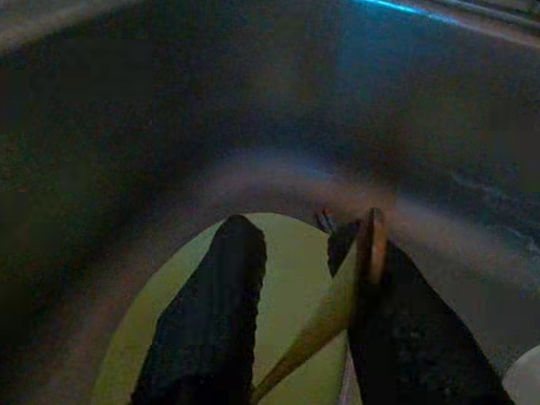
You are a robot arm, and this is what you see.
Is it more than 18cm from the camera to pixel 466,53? Yes.
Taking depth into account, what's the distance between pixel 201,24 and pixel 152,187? 11.0cm.
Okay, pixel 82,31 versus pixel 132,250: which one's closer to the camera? Pixel 82,31.
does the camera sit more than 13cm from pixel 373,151 Yes.
